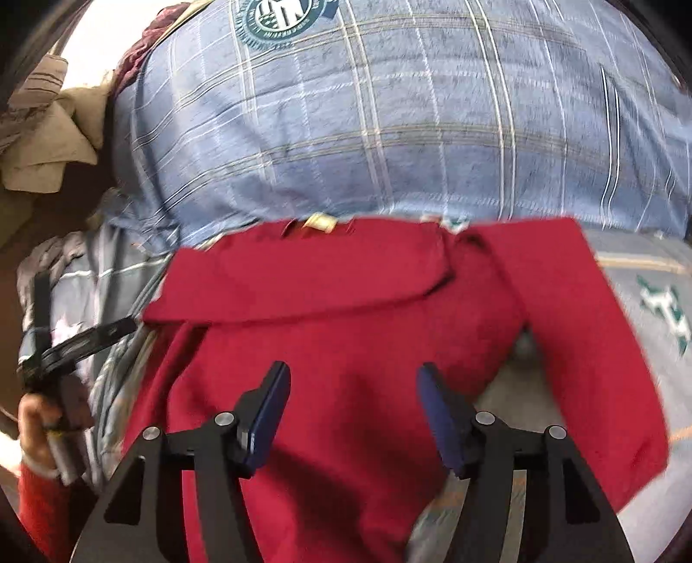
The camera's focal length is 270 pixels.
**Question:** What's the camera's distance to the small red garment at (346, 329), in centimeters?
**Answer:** 19.8 cm

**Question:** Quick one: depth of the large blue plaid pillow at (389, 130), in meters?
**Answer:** 0.255 m

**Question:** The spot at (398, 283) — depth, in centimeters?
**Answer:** 20.8 cm

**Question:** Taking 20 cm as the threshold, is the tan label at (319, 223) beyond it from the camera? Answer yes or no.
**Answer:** yes

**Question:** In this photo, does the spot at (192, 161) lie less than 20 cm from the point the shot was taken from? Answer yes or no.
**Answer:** no

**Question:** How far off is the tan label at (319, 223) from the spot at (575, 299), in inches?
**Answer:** 11.0 in

